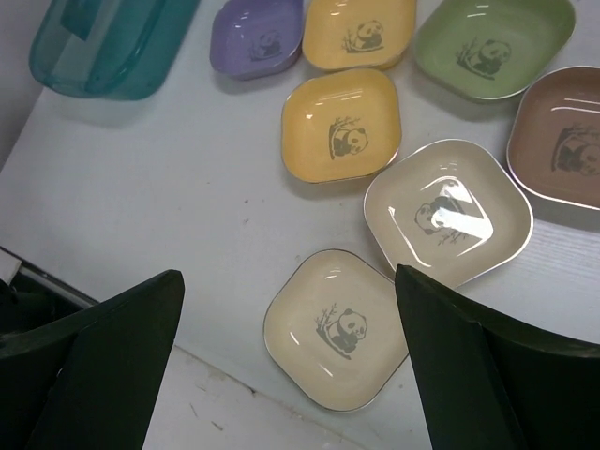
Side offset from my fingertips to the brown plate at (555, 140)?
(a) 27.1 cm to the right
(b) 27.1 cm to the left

(a)

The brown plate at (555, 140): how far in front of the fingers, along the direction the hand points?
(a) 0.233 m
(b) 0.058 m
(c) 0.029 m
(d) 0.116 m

(a)

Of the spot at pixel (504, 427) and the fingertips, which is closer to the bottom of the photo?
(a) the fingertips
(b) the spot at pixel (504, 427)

(b)

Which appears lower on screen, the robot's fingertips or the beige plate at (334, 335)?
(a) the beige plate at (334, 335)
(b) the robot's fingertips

(a)

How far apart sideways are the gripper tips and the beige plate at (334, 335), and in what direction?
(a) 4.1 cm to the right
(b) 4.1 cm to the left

(a)

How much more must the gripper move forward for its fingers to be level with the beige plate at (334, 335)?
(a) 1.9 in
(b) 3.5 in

(b)

